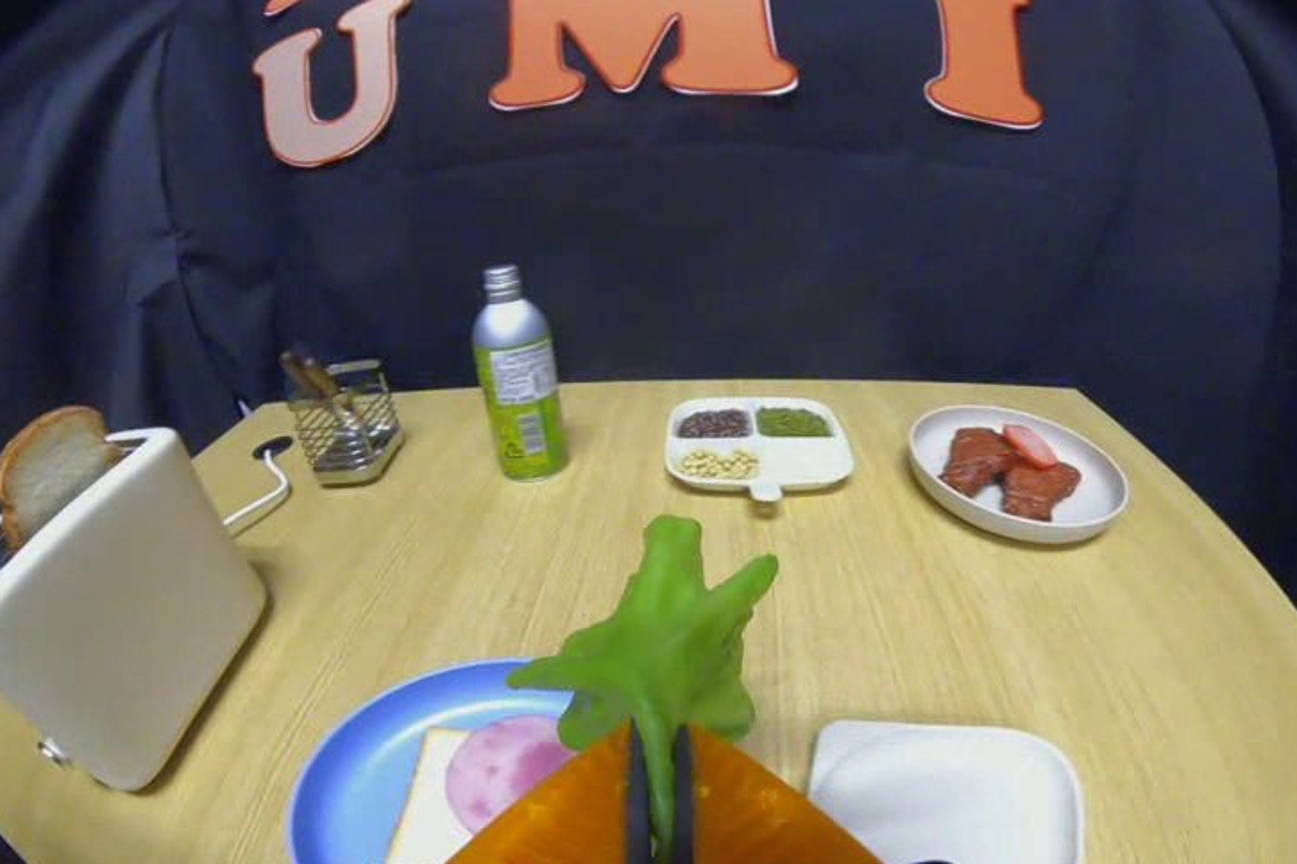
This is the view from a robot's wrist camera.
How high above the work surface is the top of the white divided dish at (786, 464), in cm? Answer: Its top is 2.0 centimetres up.
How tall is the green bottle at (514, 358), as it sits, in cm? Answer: Its top is 19.7 centimetres up.
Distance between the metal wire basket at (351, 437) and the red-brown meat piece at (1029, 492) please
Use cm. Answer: Looks like 62.0 centimetres.
